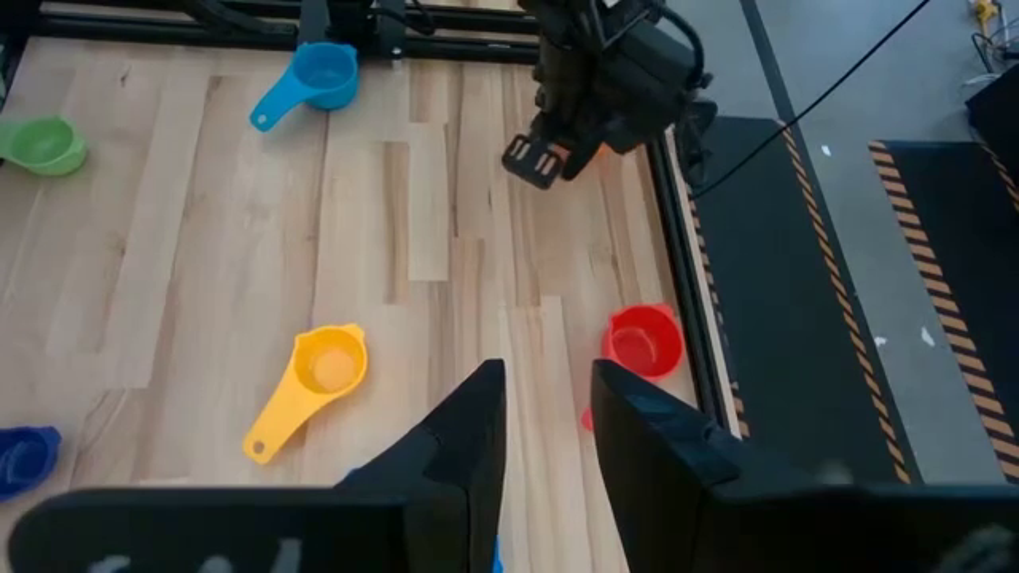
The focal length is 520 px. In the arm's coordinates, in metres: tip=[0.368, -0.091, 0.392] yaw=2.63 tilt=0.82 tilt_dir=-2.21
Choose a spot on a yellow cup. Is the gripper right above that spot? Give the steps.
Yellow cup: at (327, 366)
Going straight down, the gripper lands at: (455, 501)
Gap right in the picture ≈ -0.127 m
Gap up in the picture ≈ 0.113 m
Picture right, in the arm's axes = (cos(yaw), sin(yaw)) = (cos(2.63), sin(2.63)) = (-0.872, 0.490)
Picture up, in the arm's axes = (-sin(yaw), cos(yaw)) = (-0.490, -0.872)
Move = gap right · picture right + gap up · picture up = -0.127 · (-0.872, 0.490) + 0.113 · (-0.490, -0.872) = (0.055, -0.161) m
Target = tip + move = (0.368, -0.091) + (0.055, -0.161) = (0.423, -0.252) m
Distance to move = √(0.055² + (-0.161)²) = 0.170 m
Lined up (within 0.02 m)? 0.170 ≥ 0.02, so no
